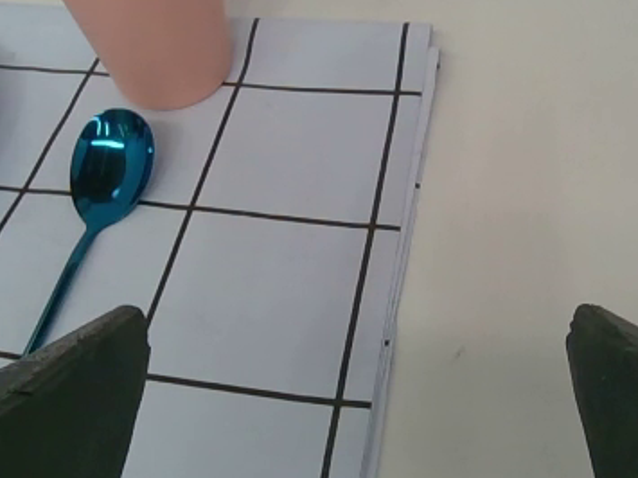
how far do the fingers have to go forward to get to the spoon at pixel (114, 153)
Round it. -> ~14 centimeters
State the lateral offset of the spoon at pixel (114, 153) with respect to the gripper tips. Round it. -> 11 centimeters to the left
